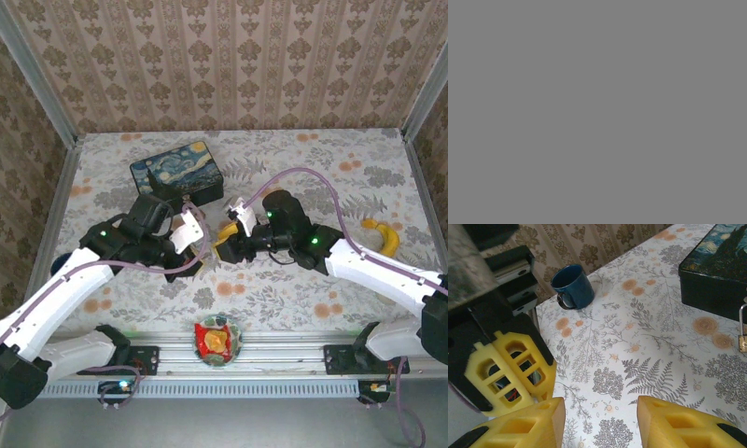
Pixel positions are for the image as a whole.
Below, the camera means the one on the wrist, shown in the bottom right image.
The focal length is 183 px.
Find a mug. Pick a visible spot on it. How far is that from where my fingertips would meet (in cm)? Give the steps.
Where the fingertips would meet: at (600, 405), depth ≈ 9.3 cm
Mug: at (573, 287), depth ≈ 42.6 cm
Ahead = object depth - fingertip depth = 42.6 - 9.3 = 33.3 cm
Right of the fingertips ≈ -6.1 cm
Down from the fingertips ≈ -14.9 cm
Distance = √(ahead² + right² + down²) = √(33.3² + (-6.1)² + (-14.9)²) = 37.0 cm
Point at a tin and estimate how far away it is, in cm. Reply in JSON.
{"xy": [716, 275], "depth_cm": 27.2}
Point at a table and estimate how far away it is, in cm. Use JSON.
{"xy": [658, 317], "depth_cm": 37.6}
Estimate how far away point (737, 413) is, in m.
0.238
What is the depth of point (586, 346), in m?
0.407
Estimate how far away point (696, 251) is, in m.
0.321
